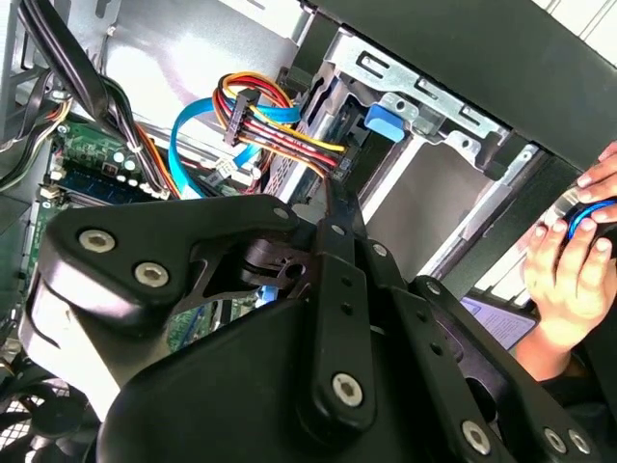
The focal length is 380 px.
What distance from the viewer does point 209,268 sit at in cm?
9.7

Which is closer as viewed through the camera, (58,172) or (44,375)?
(58,172)

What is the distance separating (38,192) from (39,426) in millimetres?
196

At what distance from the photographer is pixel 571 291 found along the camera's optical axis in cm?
38.2

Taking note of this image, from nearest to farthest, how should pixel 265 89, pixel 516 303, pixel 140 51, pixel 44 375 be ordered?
pixel 265 89 < pixel 140 51 < pixel 44 375 < pixel 516 303

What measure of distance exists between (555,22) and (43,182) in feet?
1.094

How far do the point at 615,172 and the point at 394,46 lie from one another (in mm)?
321

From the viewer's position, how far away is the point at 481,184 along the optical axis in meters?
0.199

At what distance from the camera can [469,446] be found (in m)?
0.064

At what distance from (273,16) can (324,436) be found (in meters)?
0.122

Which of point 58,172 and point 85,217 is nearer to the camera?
point 85,217

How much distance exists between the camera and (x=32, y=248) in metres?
0.344

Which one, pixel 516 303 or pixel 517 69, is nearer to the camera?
pixel 517 69

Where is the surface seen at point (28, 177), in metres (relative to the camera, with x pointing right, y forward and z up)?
(-0.231, 0.313, 0.042)

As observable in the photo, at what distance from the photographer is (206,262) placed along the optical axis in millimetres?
94

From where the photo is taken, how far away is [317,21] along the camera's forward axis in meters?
0.126

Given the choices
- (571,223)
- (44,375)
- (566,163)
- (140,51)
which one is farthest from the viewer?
(571,223)

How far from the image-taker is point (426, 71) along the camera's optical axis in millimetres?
134

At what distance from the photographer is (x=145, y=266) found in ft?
0.233

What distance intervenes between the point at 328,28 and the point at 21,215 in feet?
1.027

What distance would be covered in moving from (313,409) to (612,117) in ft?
0.540

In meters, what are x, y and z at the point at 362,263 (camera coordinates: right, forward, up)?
(0.017, 0.121, -0.011)

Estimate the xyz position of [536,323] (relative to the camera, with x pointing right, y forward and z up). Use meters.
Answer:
(0.285, 0.470, -0.117)
